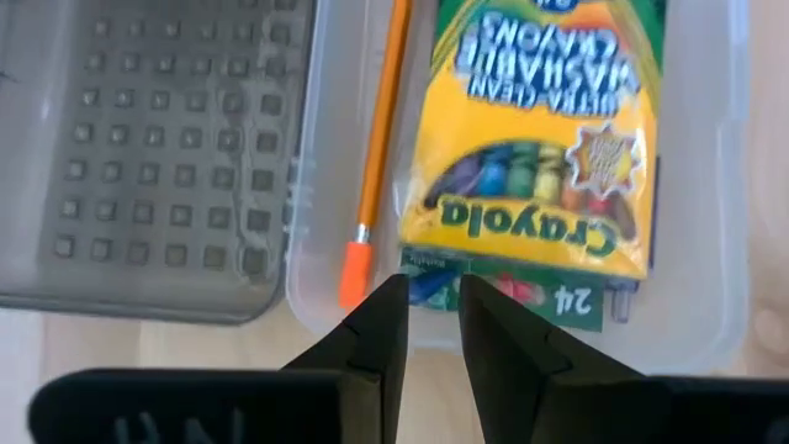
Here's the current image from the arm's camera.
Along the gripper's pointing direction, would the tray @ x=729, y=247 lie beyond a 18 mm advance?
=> Yes.
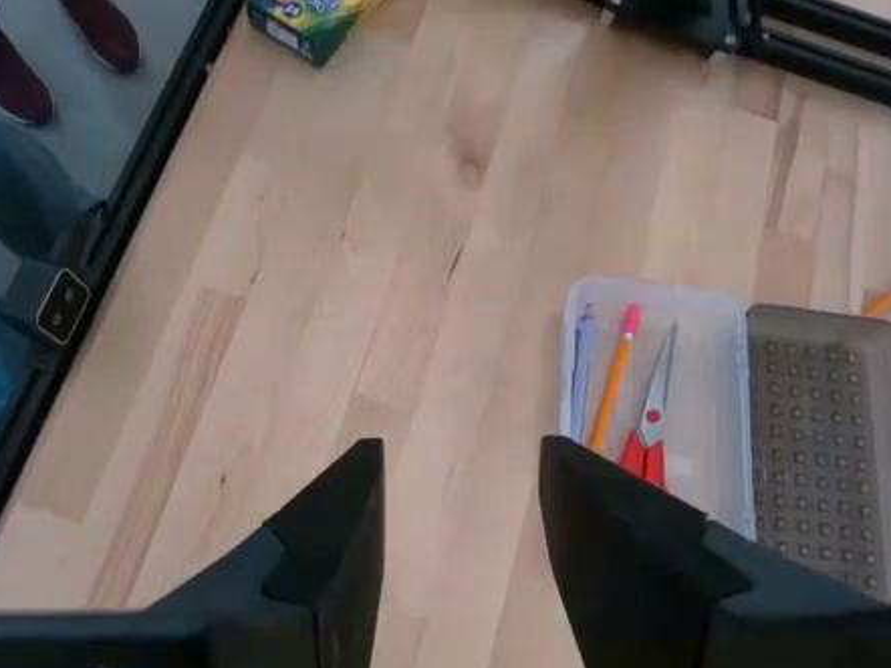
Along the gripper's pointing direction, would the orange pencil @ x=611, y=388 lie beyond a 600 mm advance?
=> No.
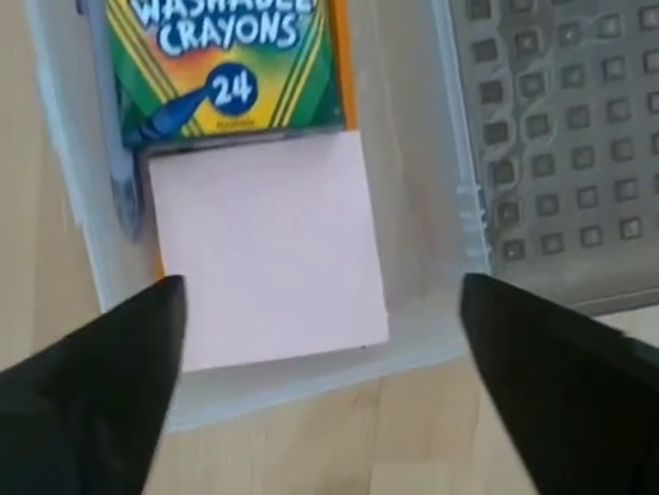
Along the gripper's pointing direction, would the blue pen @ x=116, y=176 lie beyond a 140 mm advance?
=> No.
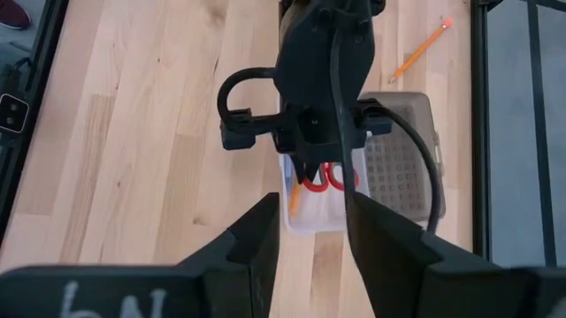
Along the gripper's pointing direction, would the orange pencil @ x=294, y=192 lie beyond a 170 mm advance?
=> Yes.
